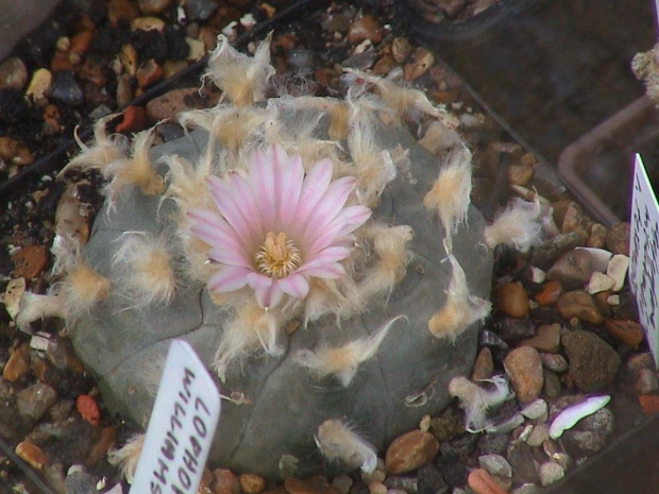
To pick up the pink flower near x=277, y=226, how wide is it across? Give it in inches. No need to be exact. 1
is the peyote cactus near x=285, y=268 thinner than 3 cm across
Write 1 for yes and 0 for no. 0
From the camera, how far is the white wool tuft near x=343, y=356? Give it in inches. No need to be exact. 8
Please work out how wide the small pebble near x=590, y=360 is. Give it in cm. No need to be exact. 1
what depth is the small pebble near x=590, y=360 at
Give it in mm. 249
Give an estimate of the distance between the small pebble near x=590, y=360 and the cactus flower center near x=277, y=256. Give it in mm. 68
